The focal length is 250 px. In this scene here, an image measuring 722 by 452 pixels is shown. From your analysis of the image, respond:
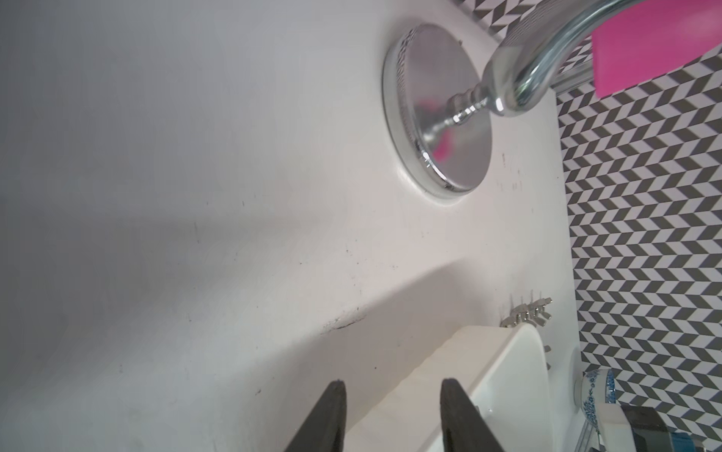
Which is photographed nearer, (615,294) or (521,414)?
(521,414)

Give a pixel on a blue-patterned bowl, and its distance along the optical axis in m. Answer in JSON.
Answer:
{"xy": [594, 392], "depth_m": 0.447}

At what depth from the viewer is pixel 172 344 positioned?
0.120m

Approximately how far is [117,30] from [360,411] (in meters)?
0.236

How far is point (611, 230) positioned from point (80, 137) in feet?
2.544

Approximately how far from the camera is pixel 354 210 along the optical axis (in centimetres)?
19.3

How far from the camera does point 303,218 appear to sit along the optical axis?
0.547 ft

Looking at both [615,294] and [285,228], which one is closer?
[285,228]

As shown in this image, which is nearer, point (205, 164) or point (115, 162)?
point (115, 162)

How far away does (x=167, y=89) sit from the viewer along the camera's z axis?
0.433 feet

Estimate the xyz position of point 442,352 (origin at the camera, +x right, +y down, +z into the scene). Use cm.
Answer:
(7.4, 10.6, 22.2)

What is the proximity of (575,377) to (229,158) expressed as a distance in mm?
674

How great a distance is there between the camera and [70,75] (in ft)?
0.371

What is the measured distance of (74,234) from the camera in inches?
4.22

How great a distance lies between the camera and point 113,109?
0.391 ft

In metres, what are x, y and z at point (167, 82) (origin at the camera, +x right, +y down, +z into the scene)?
(-0.094, -0.065, 0.132)

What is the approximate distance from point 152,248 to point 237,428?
9.4 cm

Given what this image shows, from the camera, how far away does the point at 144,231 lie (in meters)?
0.120
